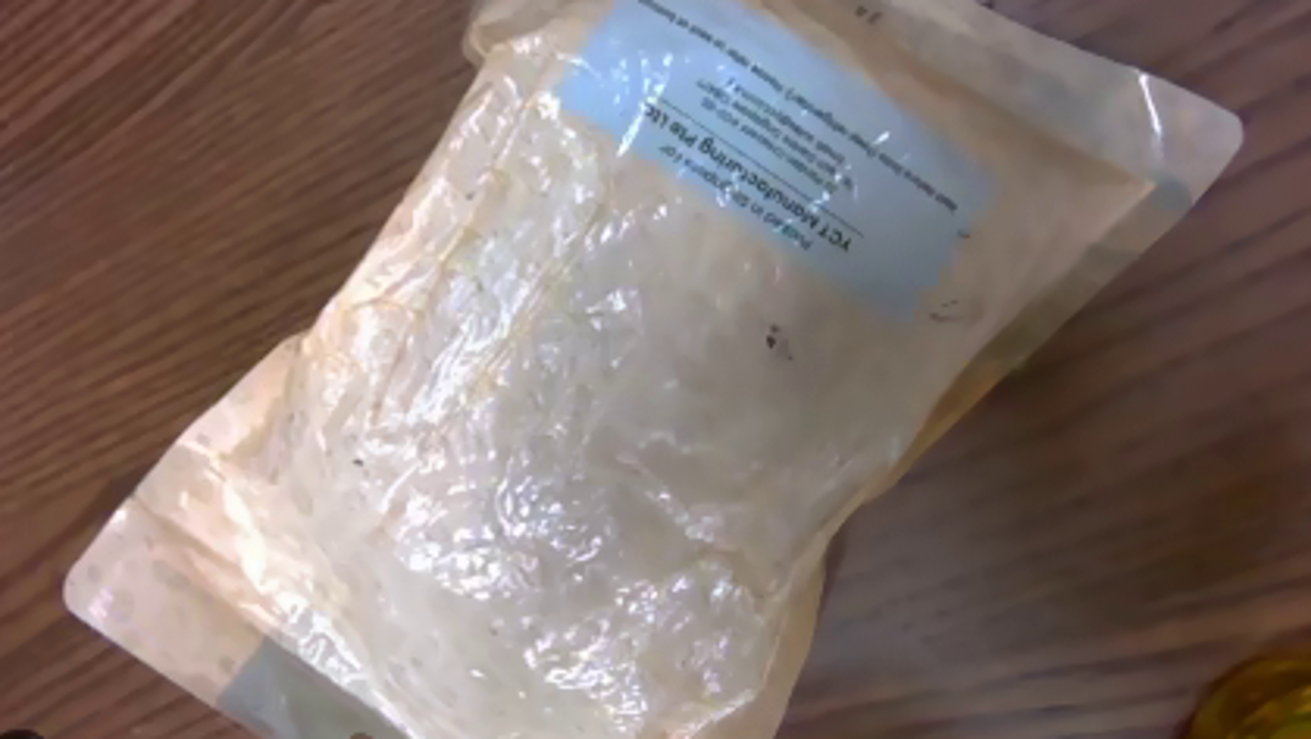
From one end to the other, the white label at (x=714, y=92) is roughly 3 inches.
The white label at (x=714, y=92) lies at roughly 7 inches from the camera.
